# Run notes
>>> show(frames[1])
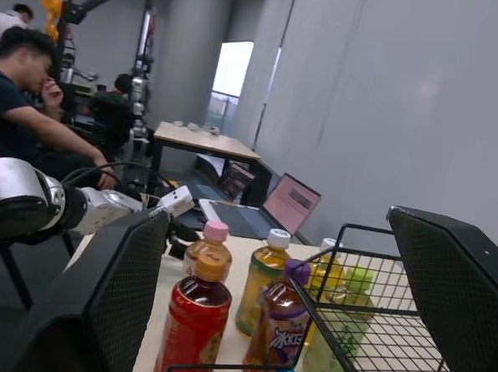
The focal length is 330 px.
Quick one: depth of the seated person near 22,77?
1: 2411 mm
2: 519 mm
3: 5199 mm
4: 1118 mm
4

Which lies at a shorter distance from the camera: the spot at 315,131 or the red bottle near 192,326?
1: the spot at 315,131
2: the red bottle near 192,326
2

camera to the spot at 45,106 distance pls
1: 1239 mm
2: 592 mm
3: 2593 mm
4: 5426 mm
1

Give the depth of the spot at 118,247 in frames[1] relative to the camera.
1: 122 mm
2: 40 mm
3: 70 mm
3

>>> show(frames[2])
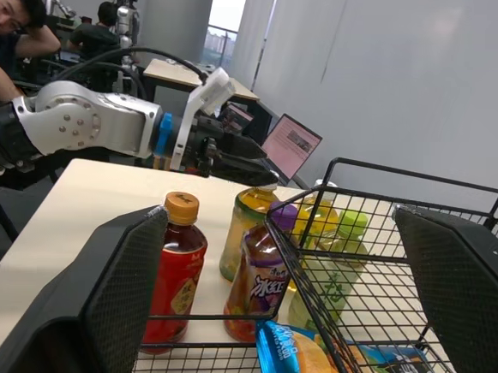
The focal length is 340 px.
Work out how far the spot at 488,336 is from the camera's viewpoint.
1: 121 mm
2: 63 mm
2

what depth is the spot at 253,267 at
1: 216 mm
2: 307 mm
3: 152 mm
2

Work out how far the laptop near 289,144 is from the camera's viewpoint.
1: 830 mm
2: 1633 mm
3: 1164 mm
3

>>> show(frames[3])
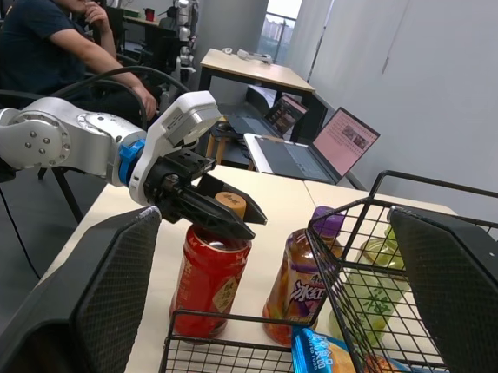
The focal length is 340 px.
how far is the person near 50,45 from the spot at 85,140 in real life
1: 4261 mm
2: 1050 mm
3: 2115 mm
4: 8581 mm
2

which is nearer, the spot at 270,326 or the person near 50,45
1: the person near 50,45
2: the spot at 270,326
2

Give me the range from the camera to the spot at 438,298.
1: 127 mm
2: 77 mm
2

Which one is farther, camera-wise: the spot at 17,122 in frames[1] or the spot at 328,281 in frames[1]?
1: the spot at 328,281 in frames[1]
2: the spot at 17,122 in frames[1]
2

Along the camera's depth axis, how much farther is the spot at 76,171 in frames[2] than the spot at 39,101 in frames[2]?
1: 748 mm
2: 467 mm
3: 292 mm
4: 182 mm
3

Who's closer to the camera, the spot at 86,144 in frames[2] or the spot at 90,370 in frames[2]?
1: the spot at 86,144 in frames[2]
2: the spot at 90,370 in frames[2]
2

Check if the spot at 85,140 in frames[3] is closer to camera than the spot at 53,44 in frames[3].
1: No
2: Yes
2

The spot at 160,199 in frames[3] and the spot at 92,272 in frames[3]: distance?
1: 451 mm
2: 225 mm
2

